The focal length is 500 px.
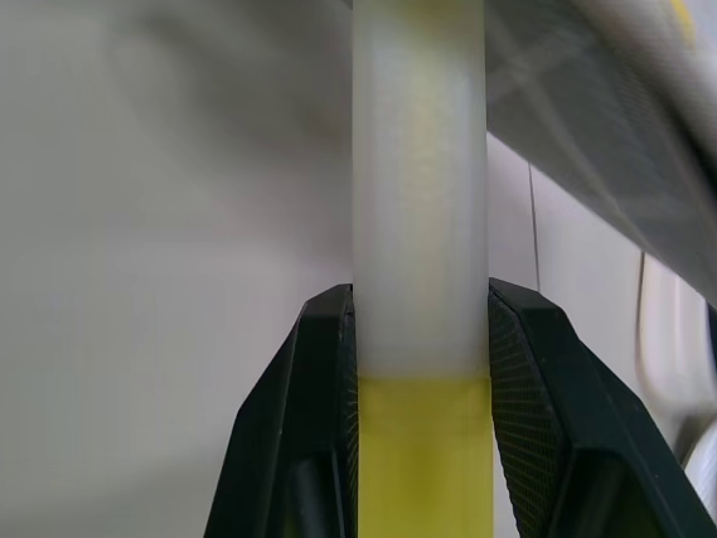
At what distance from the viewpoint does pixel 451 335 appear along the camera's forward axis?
0.083m

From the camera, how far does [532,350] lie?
67mm

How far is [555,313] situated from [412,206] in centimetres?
2.8

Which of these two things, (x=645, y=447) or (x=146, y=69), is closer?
(x=645, y=447)

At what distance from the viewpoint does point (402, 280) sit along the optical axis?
3.29 inches

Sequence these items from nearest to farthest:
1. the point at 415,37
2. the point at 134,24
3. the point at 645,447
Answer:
1. the point at 645,447
2. the point at 415,37
3. the point at 134,24

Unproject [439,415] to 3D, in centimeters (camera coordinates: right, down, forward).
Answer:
(1.4, 2.5, 8.5)

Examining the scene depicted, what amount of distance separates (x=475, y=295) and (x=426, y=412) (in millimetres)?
22

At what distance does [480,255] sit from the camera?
0.281ft

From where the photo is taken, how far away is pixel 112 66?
0.134 m

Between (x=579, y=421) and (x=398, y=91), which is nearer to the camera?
(x=579, y=421)

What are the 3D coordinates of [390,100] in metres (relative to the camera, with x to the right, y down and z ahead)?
(0.005, -0.028, 0.082)

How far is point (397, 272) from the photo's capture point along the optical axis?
84mm

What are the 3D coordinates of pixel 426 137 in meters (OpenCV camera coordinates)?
(0.011, -0.021, 0.081)

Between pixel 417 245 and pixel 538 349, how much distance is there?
1.04 inches

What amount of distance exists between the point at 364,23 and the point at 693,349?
0.319 m

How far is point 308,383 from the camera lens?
66 millimetres

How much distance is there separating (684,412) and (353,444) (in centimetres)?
36.4

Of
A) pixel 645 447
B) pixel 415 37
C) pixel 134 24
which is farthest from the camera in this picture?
pixel 134 24

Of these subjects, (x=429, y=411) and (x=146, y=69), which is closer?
(x=429, y=411)

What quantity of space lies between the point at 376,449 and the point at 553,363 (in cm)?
3.6

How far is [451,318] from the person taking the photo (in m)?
0.083

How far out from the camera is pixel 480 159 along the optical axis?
0.085m
